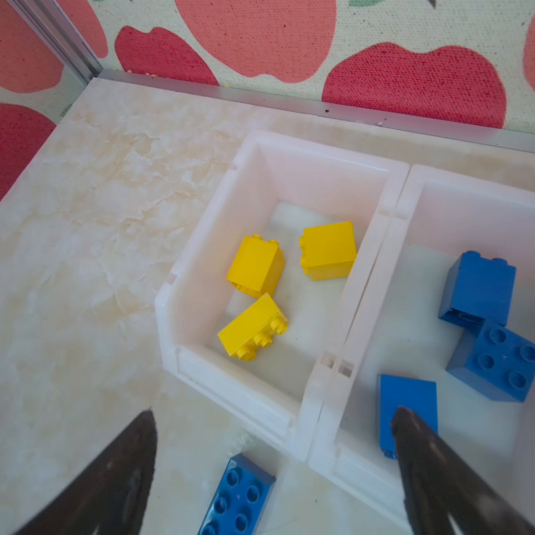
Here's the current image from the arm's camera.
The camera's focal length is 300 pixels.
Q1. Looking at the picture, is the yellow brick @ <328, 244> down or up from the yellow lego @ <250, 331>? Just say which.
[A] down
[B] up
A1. [B] up

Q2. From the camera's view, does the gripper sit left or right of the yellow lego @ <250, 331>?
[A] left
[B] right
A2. [B] right

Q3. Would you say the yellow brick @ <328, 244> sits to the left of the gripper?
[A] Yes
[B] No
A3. [B] No

